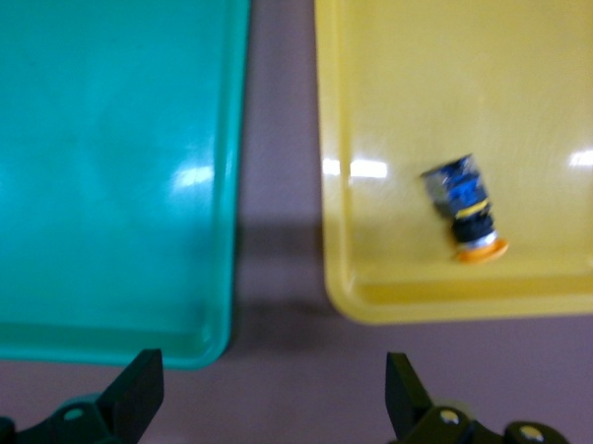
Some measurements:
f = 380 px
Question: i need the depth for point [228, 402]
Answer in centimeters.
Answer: 31.4 centimeters

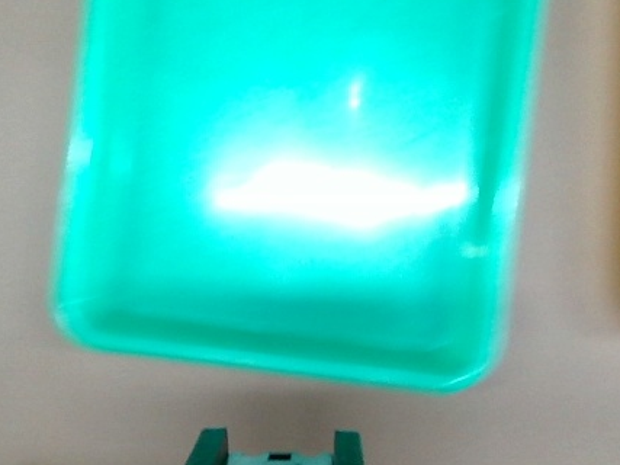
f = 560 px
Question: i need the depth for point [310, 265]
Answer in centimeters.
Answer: 33.9 centimeters

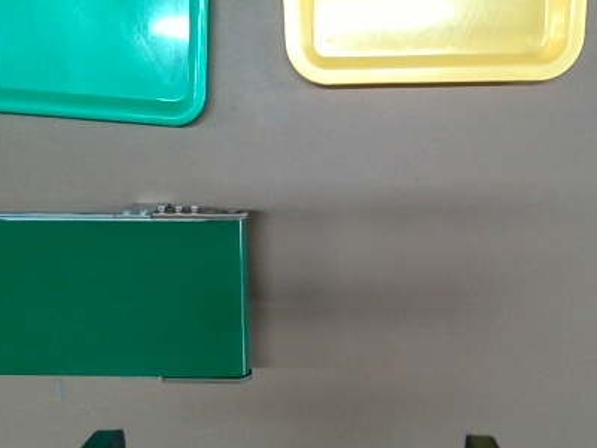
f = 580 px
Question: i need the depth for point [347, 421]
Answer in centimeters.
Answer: 61.4 centimeters

